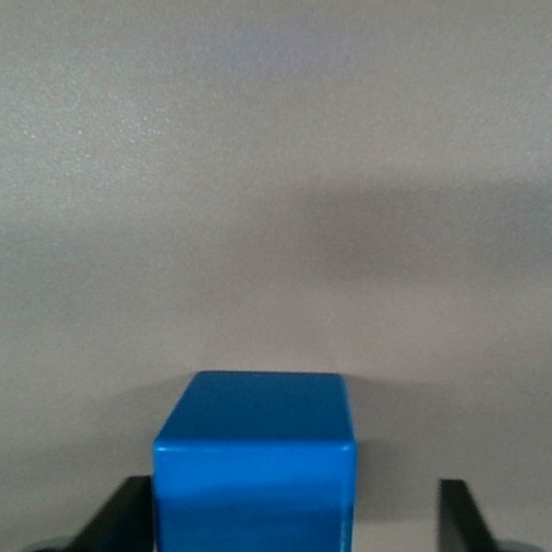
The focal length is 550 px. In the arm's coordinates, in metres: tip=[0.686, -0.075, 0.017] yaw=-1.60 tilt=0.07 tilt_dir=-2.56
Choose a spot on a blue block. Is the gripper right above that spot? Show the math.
Blue block: pixel (253, 511)
Spot straight below the gripper: (302, 498)
Gap right in the picture ≈ -0.011 m
Gap up in the picture ≈ 0.013 m (measured parallel to the ground, though from here the point appears below the landing spot)
Picture right, in the arm's axes = (cos(yaw), sin(yaw)) = (cos(-1.60), sin(-1.60)) = (-0.029, -1.000)
Picture up, in the arm's axes = (-sin(yaw), cos(yaw)) = (1.000, -0.029)
Move = gap right × picture right + gap up × picture up = -0.011 × (-0.029, -1.000) + 0.013 × (1.000, -0.029) = (0.013, 0.011) m
New position = tip + move = (0.686, -0.075) + (0.013, 0.011) = (0.699, -0.064) m
Distance to move = √(0.013² + 0.011²) = 0.017 m
Lined up (within 0.02 m)? 0.017 < 0.02, so yes
